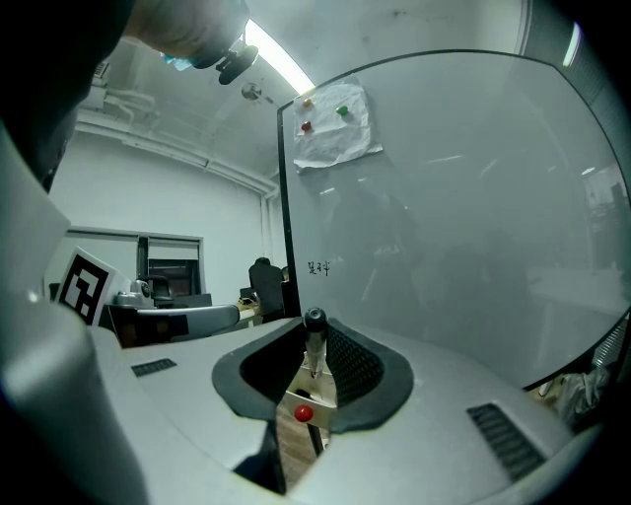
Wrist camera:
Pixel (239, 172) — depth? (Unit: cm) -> 226.9
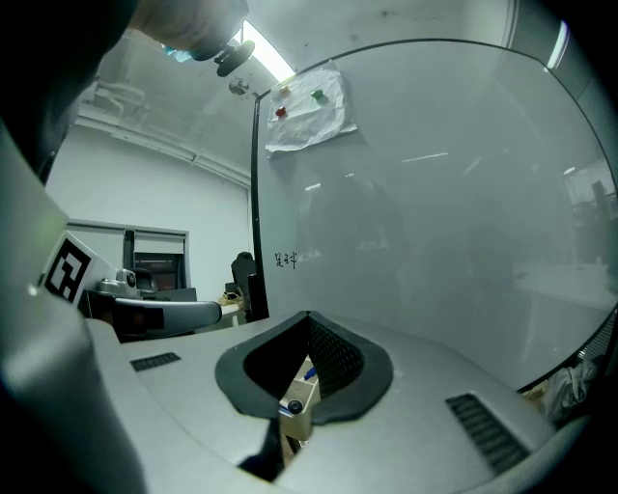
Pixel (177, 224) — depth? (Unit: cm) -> 165.8
